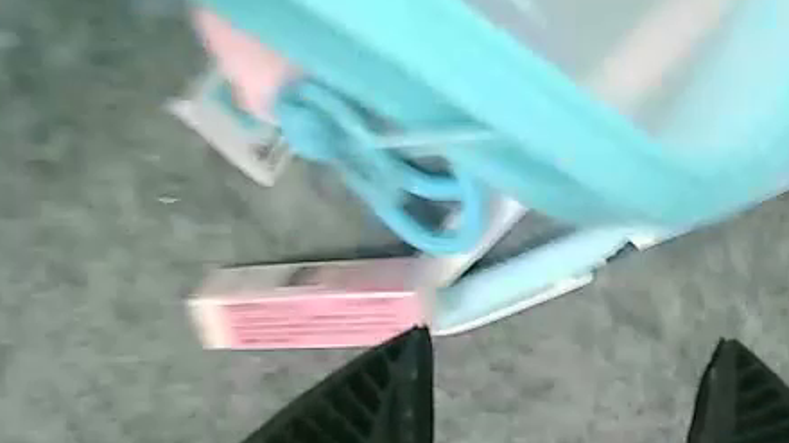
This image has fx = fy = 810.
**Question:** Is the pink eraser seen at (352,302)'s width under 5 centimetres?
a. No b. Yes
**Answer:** b

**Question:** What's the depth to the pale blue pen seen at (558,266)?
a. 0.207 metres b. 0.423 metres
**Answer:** a

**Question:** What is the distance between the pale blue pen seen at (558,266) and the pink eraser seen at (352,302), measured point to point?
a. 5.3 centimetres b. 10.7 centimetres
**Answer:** a

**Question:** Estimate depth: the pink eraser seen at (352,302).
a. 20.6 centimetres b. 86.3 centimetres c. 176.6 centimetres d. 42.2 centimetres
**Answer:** a

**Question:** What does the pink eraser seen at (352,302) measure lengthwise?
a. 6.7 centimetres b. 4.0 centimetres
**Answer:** a

